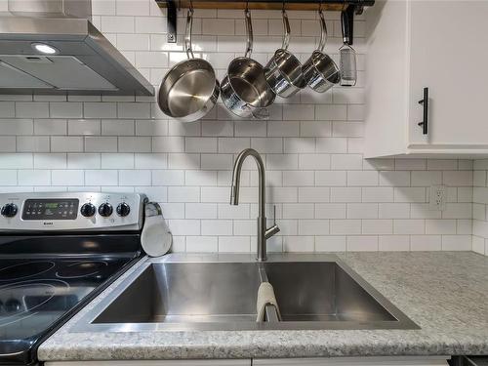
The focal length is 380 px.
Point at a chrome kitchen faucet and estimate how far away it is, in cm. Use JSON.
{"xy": [262, 199], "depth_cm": 147.6}
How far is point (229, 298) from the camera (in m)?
1.484
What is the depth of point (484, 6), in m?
1.246
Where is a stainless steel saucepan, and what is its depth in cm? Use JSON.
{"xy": [188, 85], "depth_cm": 156.5}
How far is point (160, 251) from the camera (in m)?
1.523
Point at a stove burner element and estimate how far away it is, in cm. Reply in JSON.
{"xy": [81, 269], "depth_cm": 134.1}
